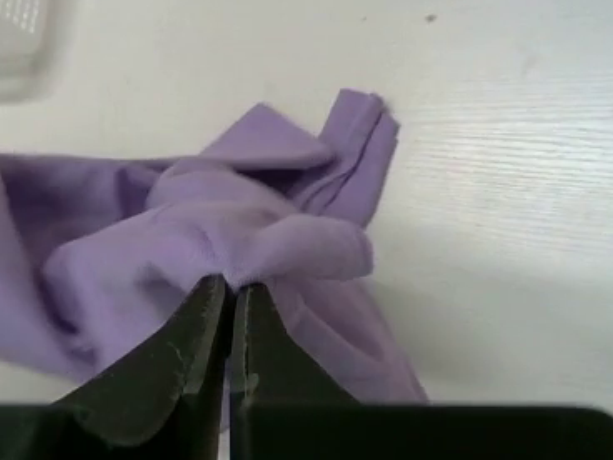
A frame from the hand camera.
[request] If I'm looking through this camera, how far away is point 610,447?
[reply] 3.7cm.
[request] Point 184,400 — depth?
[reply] It's about 7.9cm away.
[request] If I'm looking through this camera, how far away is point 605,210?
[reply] Looks like 43.6cm.
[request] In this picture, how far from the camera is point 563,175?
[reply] I'd estimate 45.0cm.
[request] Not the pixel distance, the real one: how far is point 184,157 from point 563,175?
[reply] Straight line: 32.5cm.
